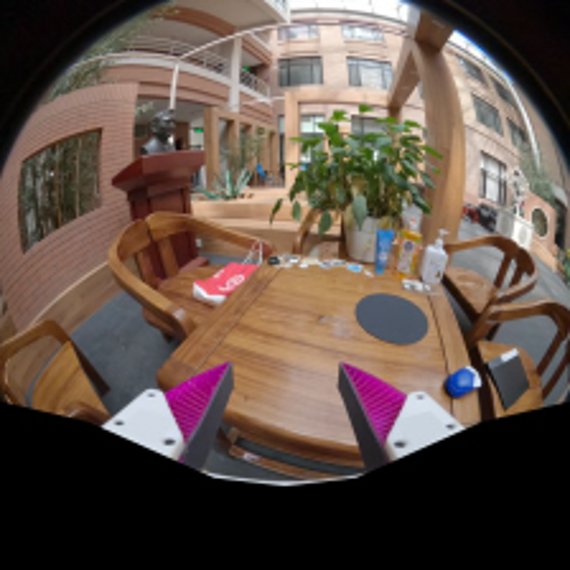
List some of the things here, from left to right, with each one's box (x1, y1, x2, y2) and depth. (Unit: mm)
1. wooden chair: [109, 211, 257, 341]; 601 mm
2. wooden podium: [112, 150, 206, 277]; 1312 mm
3. dark bust statue: [140, 109, 176, 155]; 1128 mm
4. red and white bag: [193, 244, 262, 305]; 911 mm
5. wooden chair: [293, 209, 346, 257]; 1152 mm
6. black round placemat: [356, 293, 428, 344]; 542 mm
7. blue tube: [374, 229, 394, 275]; 696 mm
8. orange bottle: [397, 219, 422, 277]; 671 mm
9. white pump bottle: [420, 229, 448, 285]; 638 mm

